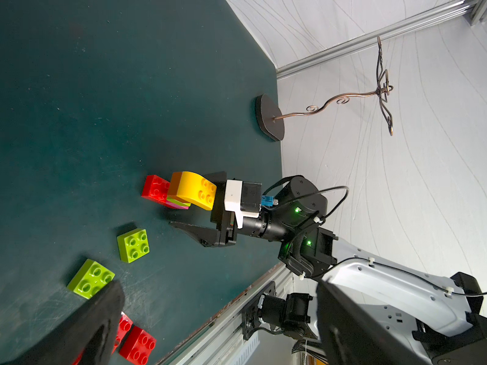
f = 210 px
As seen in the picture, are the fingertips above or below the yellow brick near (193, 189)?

In the picture, the fingertips are below the yellow brick near (193, 189).

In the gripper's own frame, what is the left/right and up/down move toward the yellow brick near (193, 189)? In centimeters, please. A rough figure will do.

In the tool frame, pointing the fingers straight at the yellow brick near (193, 189) calls for a shift of 4 centimeters to the left and 4 centimeters down.

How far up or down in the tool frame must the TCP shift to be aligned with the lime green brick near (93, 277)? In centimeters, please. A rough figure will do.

For the arm to point straight at the lime green brick near (93, 277), its up/down shift in the end effector's frame is 11 centimeters down.

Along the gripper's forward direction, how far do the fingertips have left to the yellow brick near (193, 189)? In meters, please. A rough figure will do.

Measured along the approach axis, the fingertips are short of the yellow brick near (193, 189) by 0.16 meters.

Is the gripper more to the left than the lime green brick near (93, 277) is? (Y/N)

N

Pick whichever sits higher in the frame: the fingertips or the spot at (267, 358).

In the frame, the fingertips appear higher than the spot at (267, 358).

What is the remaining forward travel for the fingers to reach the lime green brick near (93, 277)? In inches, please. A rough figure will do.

Along the gripper's pointing direction, the lime green brick near (93, 277) lies ahead of the fingertips by 4 inches.

